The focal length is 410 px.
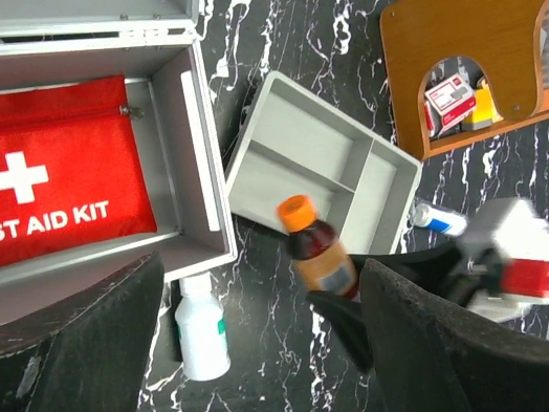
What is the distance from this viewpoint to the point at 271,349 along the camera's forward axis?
0.461 metres

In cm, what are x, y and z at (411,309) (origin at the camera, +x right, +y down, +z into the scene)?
(3.2, 2.4, 9.5)

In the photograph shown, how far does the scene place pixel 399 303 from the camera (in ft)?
0.339

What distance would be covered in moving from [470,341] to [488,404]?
13 mm

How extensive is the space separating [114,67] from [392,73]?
33.6cm

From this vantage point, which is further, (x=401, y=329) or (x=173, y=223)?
(x=173, y=223)

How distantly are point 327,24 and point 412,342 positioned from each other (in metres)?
0.440

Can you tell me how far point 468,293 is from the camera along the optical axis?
256 millimetres

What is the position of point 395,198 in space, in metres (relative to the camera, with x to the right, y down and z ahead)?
(0.151, -0.009, 0.518)

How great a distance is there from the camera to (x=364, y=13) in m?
0.489

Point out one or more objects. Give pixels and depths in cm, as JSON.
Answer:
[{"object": "shallow grey divided tray", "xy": [324, 161], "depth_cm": 47.4}]

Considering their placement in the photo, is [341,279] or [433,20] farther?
[433,20]

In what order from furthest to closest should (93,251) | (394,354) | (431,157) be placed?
(431,157) → (93,251) → (394,354)

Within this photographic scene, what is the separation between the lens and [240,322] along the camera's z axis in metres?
0.439

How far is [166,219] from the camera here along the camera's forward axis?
1.264 ft

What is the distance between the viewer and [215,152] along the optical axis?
0.284m

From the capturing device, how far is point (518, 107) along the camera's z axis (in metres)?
0.389

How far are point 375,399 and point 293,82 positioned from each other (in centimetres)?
42.4
